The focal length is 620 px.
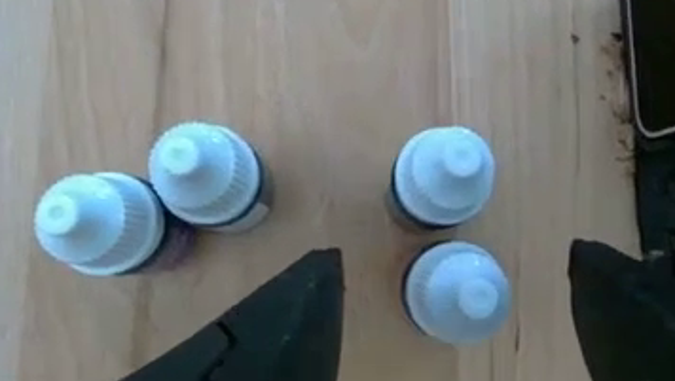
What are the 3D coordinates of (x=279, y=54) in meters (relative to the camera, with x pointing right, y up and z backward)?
(-0.013, 0.032, -0.145)

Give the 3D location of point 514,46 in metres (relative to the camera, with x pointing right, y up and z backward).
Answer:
(0.043, 0.035, -0.145)

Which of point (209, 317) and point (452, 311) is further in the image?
point (209, 317)

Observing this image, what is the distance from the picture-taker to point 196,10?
146 mm

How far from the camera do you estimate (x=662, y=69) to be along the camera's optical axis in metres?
0.123

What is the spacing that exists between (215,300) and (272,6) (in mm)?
69

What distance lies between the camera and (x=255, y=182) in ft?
0.374

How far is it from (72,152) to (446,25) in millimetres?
91

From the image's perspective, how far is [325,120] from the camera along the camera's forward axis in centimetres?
14.3

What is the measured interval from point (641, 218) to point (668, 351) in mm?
75

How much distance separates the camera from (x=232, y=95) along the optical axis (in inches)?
5.67

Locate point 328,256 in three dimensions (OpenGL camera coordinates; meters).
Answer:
(-0.001, -0.011, -0.103)

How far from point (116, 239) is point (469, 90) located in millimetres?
85

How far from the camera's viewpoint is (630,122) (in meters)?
0.142

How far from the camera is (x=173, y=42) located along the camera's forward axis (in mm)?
145

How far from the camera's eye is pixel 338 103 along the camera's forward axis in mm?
144

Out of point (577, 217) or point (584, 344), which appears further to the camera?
point (577, 217)

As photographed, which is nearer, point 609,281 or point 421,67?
point 609,281

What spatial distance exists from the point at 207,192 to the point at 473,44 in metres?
0.078

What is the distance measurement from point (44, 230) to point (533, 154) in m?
0.102

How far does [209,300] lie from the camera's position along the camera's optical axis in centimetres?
13.9
